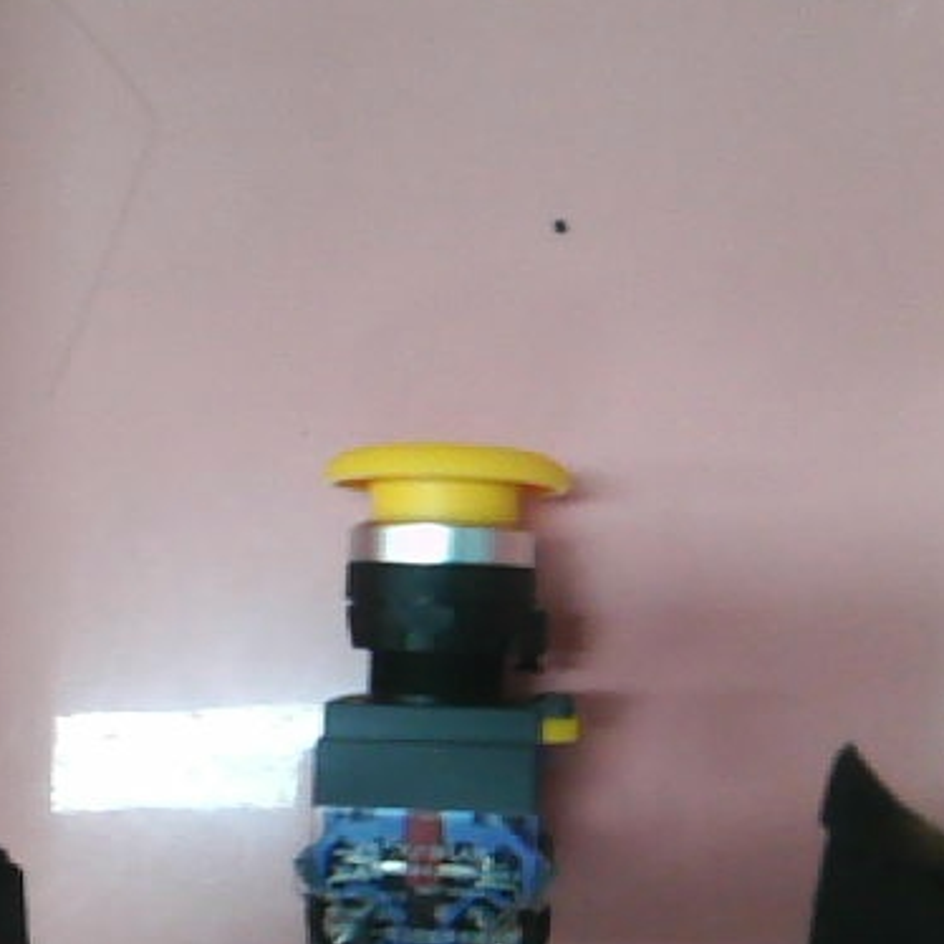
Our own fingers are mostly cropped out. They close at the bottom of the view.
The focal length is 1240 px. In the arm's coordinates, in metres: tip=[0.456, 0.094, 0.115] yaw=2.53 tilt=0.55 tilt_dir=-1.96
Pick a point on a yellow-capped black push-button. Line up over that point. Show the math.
Yellow-capped black push-button: at (432, 720)
Spot straight below the gripper: (474, 862)
Gap right in the image ≈ -0.005 m
Gap up in the image ≈ 0.020 m
Image right, in the arm's axes = (cos(yaw), sin(yaw)) = (cos(2.53), sin(2.53)) = (-0.819, 0.574)
Image up, in the arm's axes = (-sin(yaw), cos(yaw)) = (-0.574, -0.819)
Move = gap right × image right + gap up × image up = -0.005 × (-0.819, 0.574) + 0.020 × (-0.574, -0.819) = (-0.007, -0.019) m
Target = tip + move = (0.456, 0.094) + (-0.007, -0.019) = (0.449, 0.075) m
Distance to move = √((-0.007)² + (-0.019)²) = 0.02025 m
Already lined up (within 0.02 m)? 0.02025 ≥ 0.02, so no
